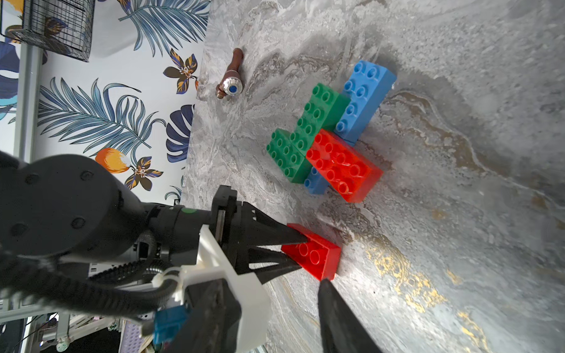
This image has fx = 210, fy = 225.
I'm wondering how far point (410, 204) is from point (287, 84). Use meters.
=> approximately 0.221 m
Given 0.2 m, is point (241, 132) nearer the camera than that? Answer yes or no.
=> no
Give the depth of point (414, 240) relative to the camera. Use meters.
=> approximately 0.169 m
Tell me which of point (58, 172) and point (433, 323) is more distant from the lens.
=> point (433, 323)
